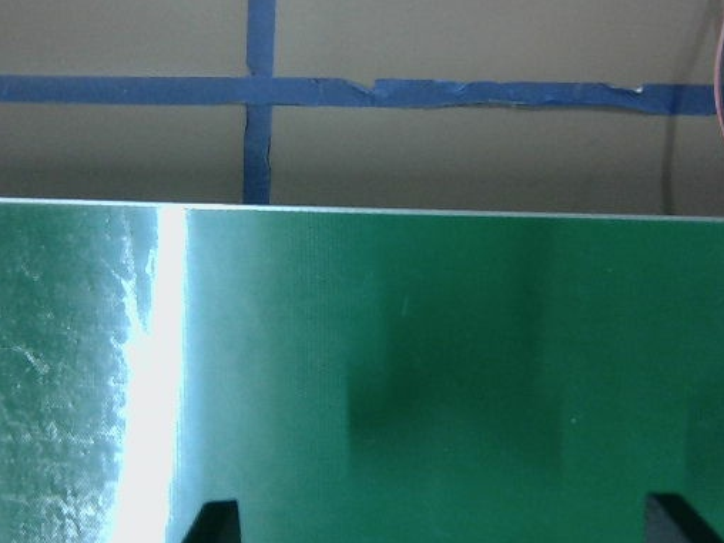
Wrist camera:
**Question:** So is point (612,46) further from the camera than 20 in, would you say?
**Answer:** No

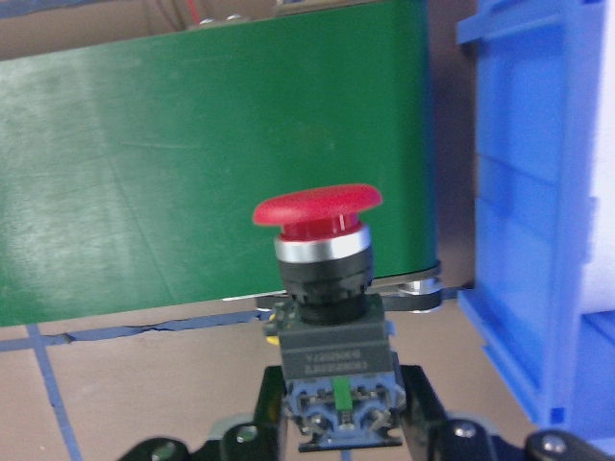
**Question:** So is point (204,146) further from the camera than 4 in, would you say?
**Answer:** Yes

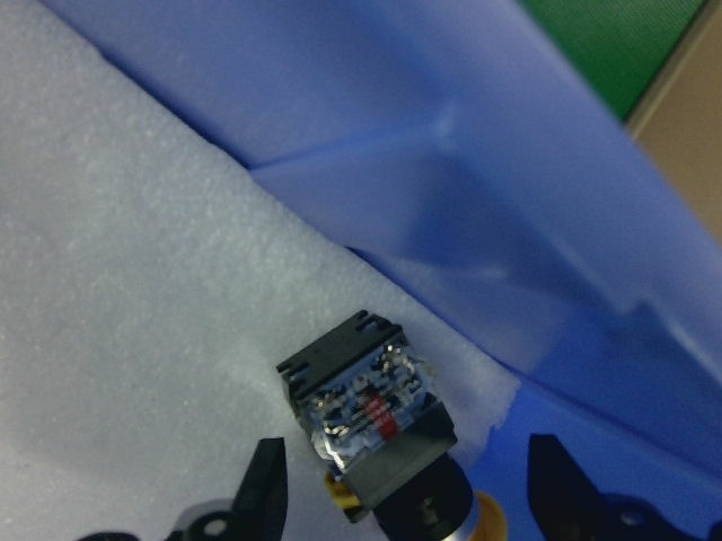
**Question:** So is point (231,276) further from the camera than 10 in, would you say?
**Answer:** No

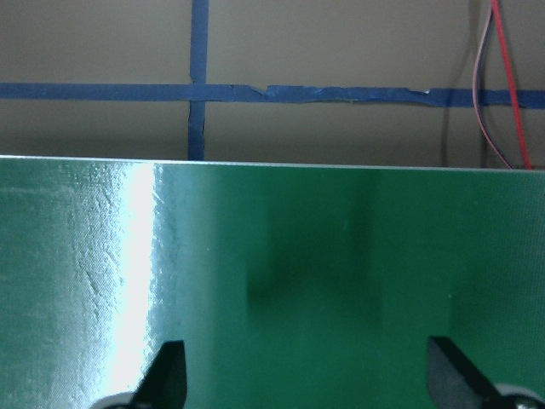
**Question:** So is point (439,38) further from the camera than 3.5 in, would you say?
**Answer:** Yes

